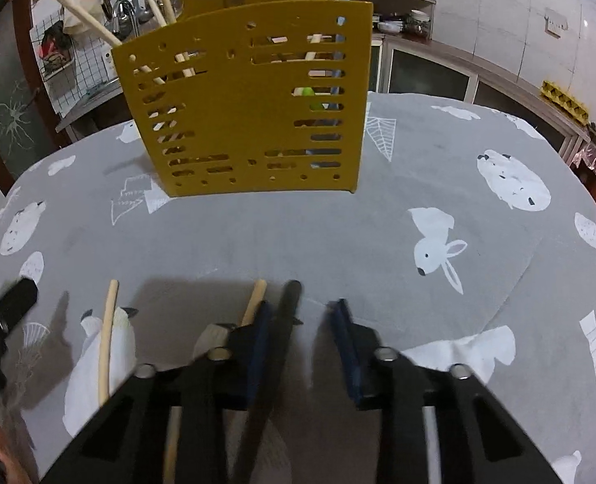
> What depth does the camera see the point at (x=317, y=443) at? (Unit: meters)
0.08 meters
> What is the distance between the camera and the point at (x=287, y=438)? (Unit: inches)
3 inches
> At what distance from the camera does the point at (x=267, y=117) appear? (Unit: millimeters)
136 millimeters
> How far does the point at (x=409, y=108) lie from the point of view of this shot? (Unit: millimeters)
254 millimeters
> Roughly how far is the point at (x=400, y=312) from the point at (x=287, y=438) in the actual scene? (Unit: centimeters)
8 centimeters
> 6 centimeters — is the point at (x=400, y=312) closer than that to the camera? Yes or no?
no
